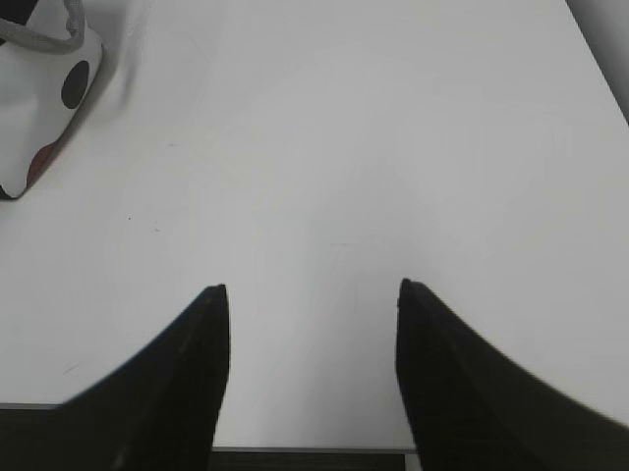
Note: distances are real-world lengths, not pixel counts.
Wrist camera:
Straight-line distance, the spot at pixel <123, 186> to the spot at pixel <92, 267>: 7.9 cm.
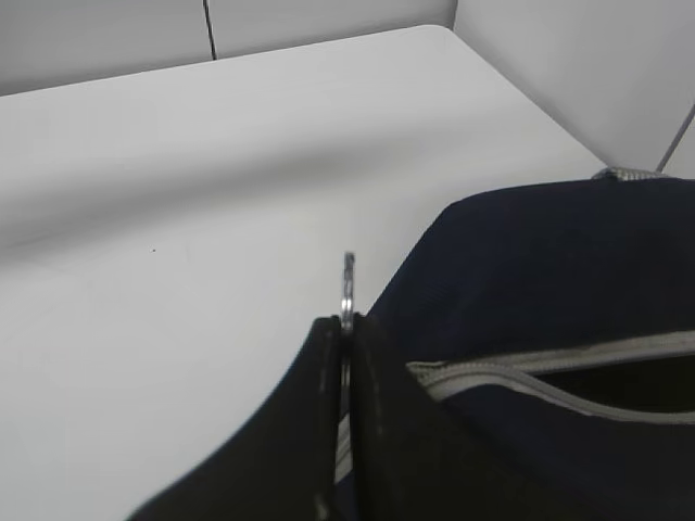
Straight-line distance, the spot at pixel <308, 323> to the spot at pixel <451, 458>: 35.3 cm.
